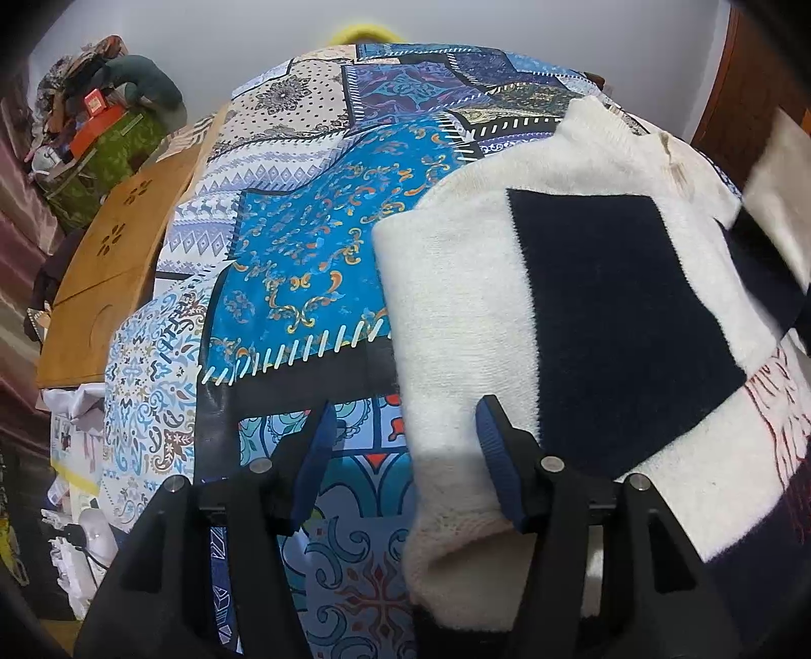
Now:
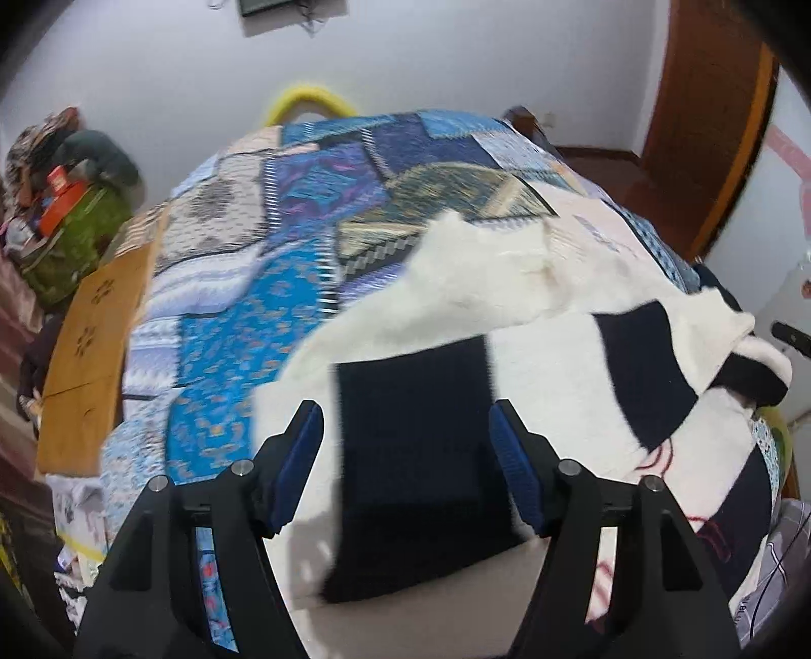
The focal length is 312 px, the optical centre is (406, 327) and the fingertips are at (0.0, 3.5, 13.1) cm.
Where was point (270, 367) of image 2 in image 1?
[392, 208]
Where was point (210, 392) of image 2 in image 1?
[288, 248]
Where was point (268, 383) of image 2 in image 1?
[403, 213]
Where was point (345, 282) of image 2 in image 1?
[478, 141]
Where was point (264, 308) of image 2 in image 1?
[366, 168]
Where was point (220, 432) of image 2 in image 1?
[308, 283]
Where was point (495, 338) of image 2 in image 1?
[658, 201]
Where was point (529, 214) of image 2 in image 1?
[644, 130]
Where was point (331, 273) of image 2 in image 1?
[458, 135]
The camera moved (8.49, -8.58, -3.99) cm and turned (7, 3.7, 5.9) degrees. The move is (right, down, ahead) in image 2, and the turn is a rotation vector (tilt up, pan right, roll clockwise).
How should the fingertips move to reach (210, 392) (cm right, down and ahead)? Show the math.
Match in image 1: (288, 248)
Lens distortion: too large to triangulate
Depth ≈ 25.8 cm
Right of the camera ≈ -19.4 cm
Down from the camera ≈ 6.4 cm
Offset = (right, down, depth) - fingertips = (-19.4, 6.4, 25.8) - (0.0, 3.5, 13.1) = (-19.4, 2.9, 12.7) cm
Would the fingertips close on that exact spot? no
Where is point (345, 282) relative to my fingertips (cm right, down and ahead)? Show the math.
Match in image 1: (478, 141)
Lens distortion: too large to triangulate
Depth ≈ 26.7 cm
Right of the camera ≈ -5.3 cm
Down from the camera ≈ -4.0 cm
Offset = (right, down, depth) - fingertips = (-5.3, -4.0, 26.7) - (0.0, 3.5, 13.1) = (-5.3, -7.5, 13.6) cm
Would the fingertips close on that exact spot? no
